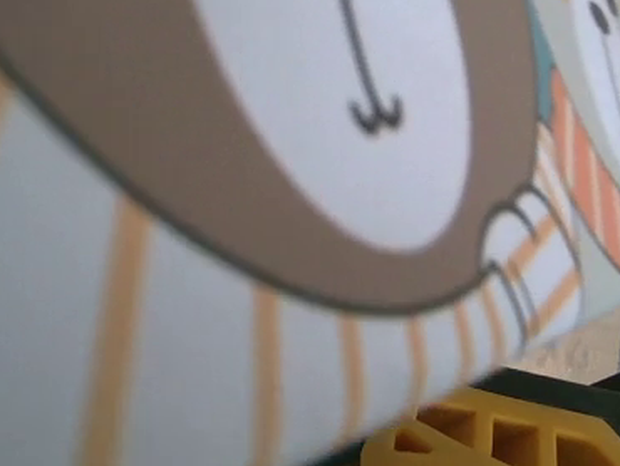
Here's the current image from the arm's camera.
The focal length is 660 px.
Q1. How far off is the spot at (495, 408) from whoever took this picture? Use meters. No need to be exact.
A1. approximately 0.12 meters

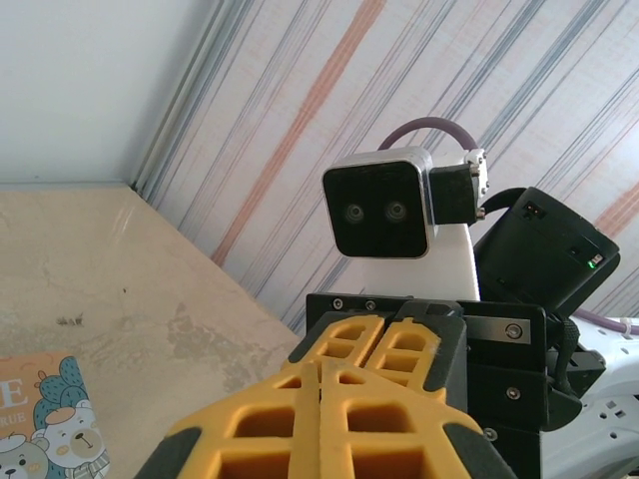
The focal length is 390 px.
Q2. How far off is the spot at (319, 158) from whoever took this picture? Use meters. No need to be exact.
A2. approximately 0.75 meters

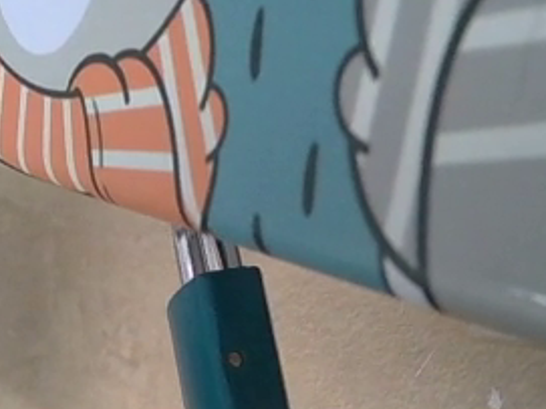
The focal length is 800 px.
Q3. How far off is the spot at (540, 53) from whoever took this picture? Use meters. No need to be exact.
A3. approximately 0.04 meters

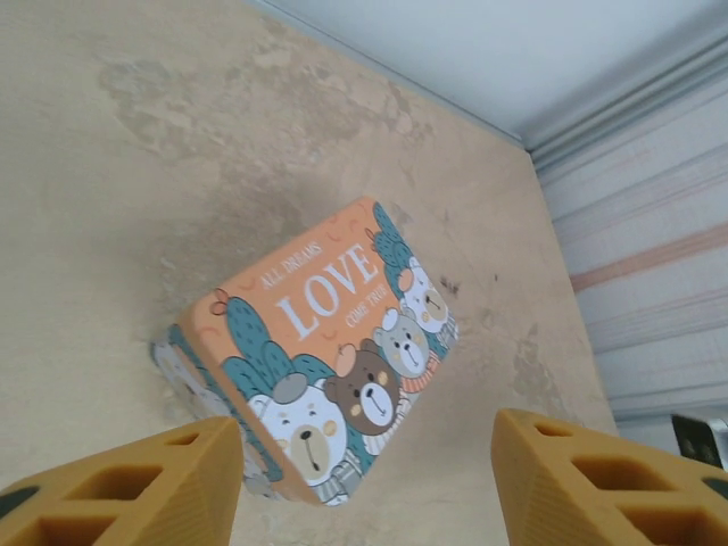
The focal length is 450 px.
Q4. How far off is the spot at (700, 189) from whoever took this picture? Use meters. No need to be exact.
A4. approximately 0.64 meters

